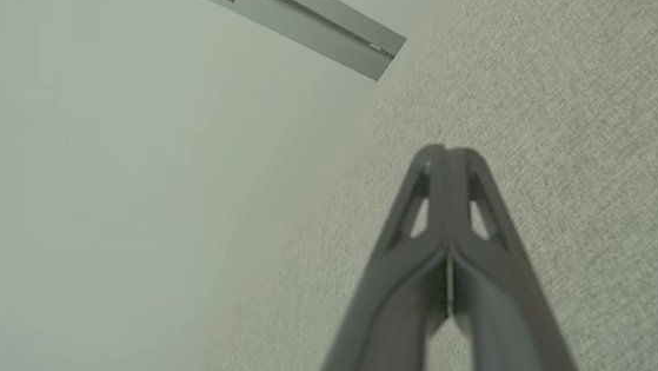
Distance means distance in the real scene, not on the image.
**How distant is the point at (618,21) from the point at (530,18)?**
0.064 m.

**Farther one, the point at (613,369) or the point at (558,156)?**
The point at (558,156).

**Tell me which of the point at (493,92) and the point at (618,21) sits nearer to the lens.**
The point at (618,21).

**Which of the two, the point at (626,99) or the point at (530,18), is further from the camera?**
The point at (530,18).

